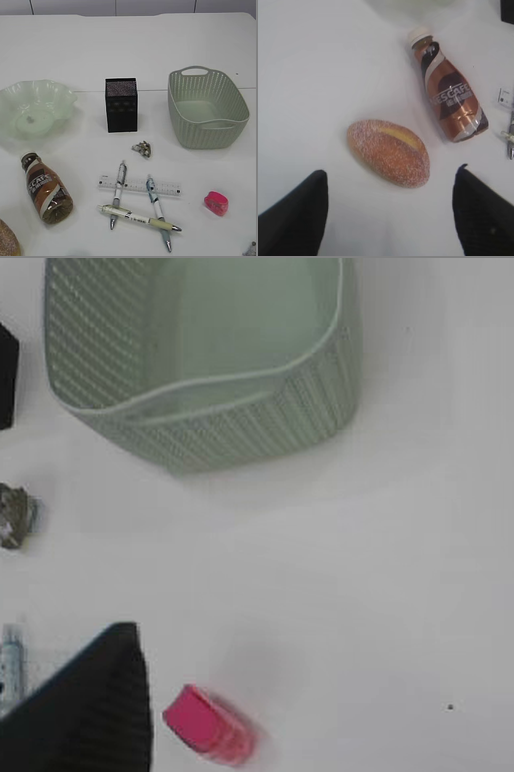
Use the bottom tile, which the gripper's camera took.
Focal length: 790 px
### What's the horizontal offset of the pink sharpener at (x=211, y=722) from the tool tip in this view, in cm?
I'd say 5 centimetres left.

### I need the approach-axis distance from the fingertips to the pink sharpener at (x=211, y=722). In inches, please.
7 inches or so.

